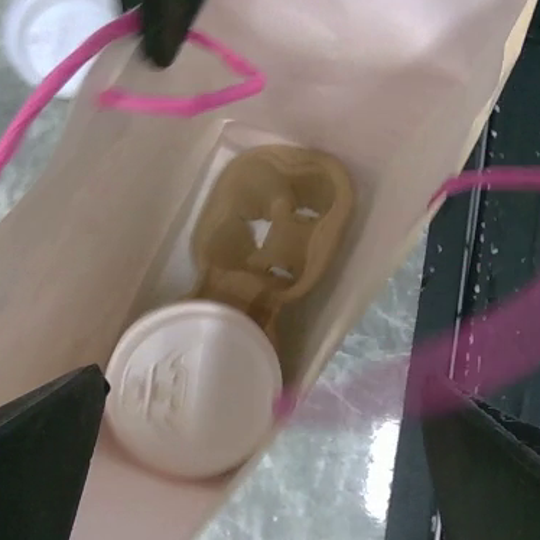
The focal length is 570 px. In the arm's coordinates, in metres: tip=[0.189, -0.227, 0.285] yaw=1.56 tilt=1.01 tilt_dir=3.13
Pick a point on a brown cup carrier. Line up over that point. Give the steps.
Brown cup carrier: at (286, 191)
Where the gripper would land: (271, 388)
Gap right in the picture ≈ 0.006 m
Gap up in the picture ≈ 0.139 m
Picture right, in the arm's axes = (cos(yaw), sin(yaw)) = (cos(1.56), sin(1.56)) = (0.011, 1.000)
Picture up, in the arm's axes = (-sin(yaw), cos(yaw)) = (-1.000, 0.011)
Move = gap right · picture right + gap up · picture up = 0.006 · (0.011, 1.000) + 0.139 · (-1.000, 0.011) = (-0.139, 0.008) m
New position = tip + move = (0.189, -0.227) + (-0.139, 0.008) = (0.050, -0.219) m
Distance to move = √((-0.139)² + 0.008²) = 0.139 m
Already lined up (within 0.02 m)? 0.139 ≥ 0.02, so no
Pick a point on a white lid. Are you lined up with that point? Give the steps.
White lid: at (192, 371)
Where the gripper would land: (271, 388)
Gap right in the picture ≈ -0.038 m
Gap up in the picture ≈ 0.008 m
Picture right, in the arm's axes = (cos(yaw), sin(yaw)) = (cos(1.56), sin(1.56)) = (0.011, 1.000)
Picture up, in the arm's axes = (-sin(yaw), cos(yaw)) = (-1.000, 0.011)
Move = gap right · picture right + gap up · picture up = -0.038 · (0.011, 1.000) + 0.008 · (-1.000, 0.011) = (-0.008, -0.038) m
New position = tip + move = (0.189, -0.227) + (-0.008, -0.038) = (0.181, -0.265) m
Distance to move = √((-0.008)² + (-0.038)²) = 0.039 m
Lined up (within 0.02 m)? 0.039 ≥ 0.02, so no
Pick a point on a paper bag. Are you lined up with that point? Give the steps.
Paper bag: at (386, 62)
Where the gripper would land: (271, 388)
Gap right in the picture ≈ 0.047 m
Gap up in the picture ≈ 0.132 m
Picture right, in the arm's axes = (cos(yaw), sin(yaw)) = (cos(1.56), sin(1.56)) = (0.011, 1.000)
Picture up, in the arm's axes = (-sin(yaw), cos(yaw)) = (-1.000, 0.011)
Move = gap right · picture right + gap up · picture up = 0.047 · (0.011, 1.000) + 0.132 · (-1.000, 0.011) = (-0.131, 0.048) m
New position = tip + move = (0.189, -0.227) + (-0.131, 0.048) = (0.058, -0.179) m
Distance to move = √((-0.131)² + 0.048²) = 0.140 m
Lined up (within 0.02 m)? 0.140 ≥ 0.02, so no
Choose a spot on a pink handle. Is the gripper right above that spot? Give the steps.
Pink handle: at (166, 106)
Where the gripper would land: (271, 388)
Gap right in the picture ≈ -0.030 m
Gap up in the picture ≈ 0.082 m
Picture right, in the arm's axes = (cos(yaw), sin(yaw)) = (cos(1.56), sin(1.56)) = (0.011, 1.000)
Picture up, in the arm's axes = (-sin(yaw), cos(yaw)) = (-1.000, 0.011)
Move = gap right · picture right + gap up · picture up = -0.030 · (0.011, 1.000) + 0.082 · (-1.000, 0.011) = (-0.082, -0.029) m
New position = tip + move = (0.189, -0.227) + (-0.082, -0.029) = (0.107, -0.256) m
Distance to move = √((-0.082)² + (-0.029)²) = 0.087 m
Lined up (within 0.02 m)? 0.087 ≥ 0.02, so no
